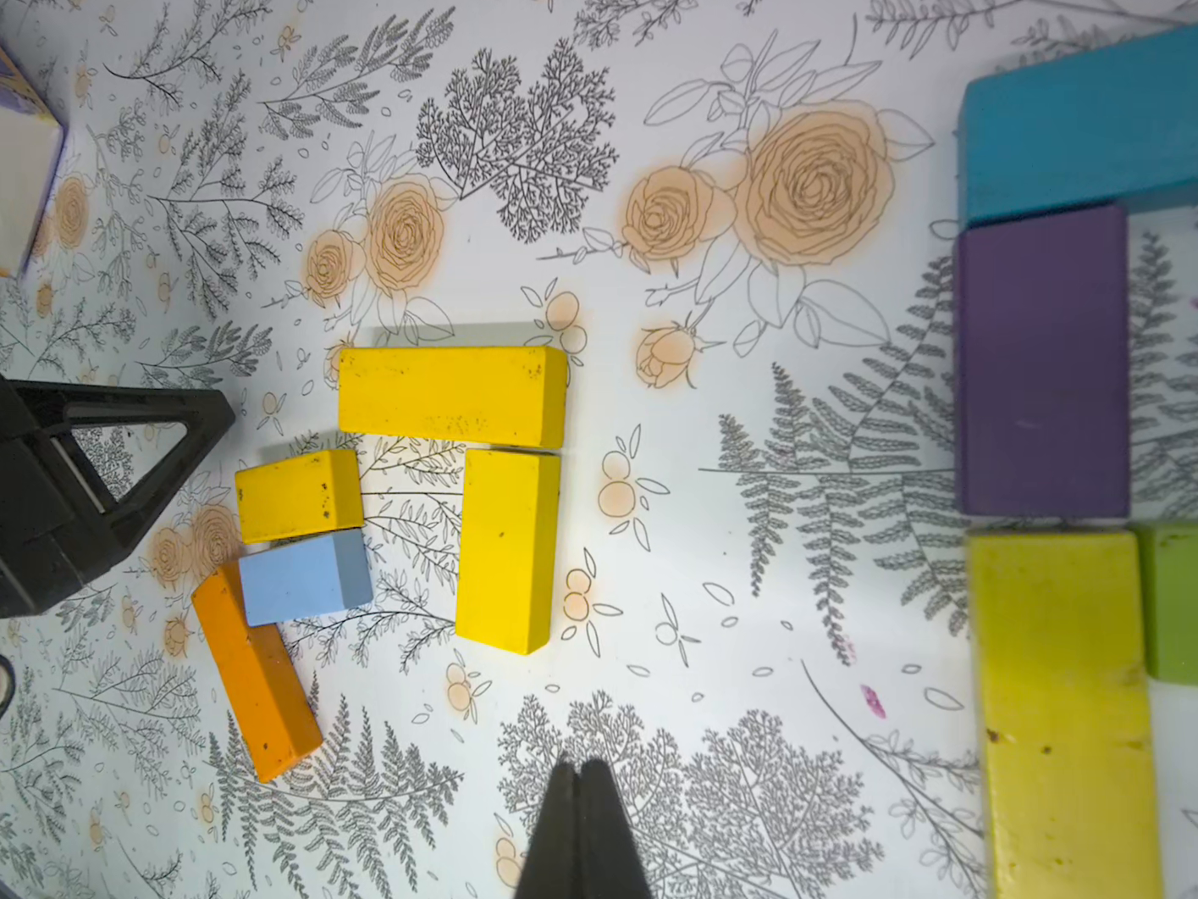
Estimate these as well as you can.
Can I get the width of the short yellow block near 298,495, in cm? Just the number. 3.0
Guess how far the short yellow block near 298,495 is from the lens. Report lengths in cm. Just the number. 22.9
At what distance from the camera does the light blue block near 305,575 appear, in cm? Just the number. 22.9
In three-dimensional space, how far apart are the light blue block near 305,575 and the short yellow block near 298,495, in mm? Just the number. 30
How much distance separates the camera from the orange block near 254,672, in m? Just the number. 0.244
